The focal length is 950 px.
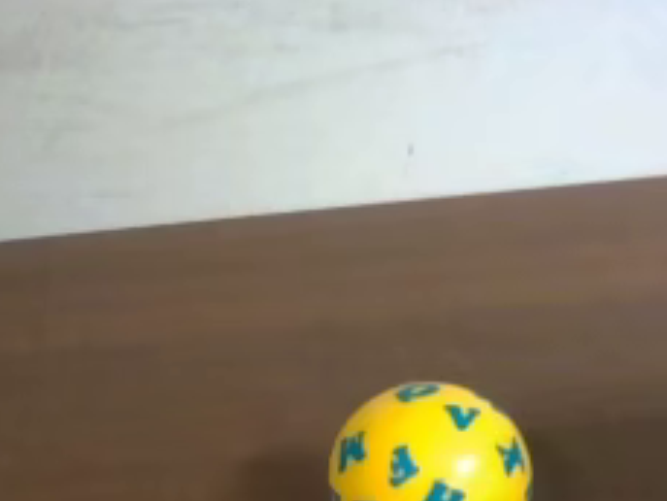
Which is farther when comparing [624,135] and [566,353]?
[624,135]

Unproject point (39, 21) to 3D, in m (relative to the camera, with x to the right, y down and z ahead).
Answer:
(-0.171, -0.135, 0.546)

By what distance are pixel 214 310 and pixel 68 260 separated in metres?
0.115

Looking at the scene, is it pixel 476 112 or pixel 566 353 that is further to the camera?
pixel 476 112

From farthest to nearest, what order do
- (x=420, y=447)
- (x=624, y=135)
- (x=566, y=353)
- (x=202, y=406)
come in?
(x=624, y=135) → (x=566, y=353) → (x=202, y=406) → (x=420, y=447)

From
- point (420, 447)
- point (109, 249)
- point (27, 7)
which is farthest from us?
point (109, 249)

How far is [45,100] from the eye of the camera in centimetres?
56.3

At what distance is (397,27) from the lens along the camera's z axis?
590 mm

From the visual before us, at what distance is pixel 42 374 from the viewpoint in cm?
45.3

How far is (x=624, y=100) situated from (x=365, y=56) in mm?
162

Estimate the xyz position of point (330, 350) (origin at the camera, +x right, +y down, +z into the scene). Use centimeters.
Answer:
(-0.3, 5.0, 47.4)

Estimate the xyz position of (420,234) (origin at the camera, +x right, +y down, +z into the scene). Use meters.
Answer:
(0.048, -0.008, 0.592)

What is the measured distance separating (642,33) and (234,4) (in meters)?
0.240

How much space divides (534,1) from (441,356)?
241 millimetres

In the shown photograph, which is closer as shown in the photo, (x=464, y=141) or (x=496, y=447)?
(x=496, y=447)

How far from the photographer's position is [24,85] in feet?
1.830

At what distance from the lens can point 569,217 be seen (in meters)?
0.613

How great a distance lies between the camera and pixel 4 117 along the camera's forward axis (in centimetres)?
56.2

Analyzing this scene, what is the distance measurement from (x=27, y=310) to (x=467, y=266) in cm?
24.6

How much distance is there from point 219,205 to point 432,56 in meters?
0.153

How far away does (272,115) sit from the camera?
1.953 ft

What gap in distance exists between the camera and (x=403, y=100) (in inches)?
23.96

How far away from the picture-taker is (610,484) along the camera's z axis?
0.386 meters
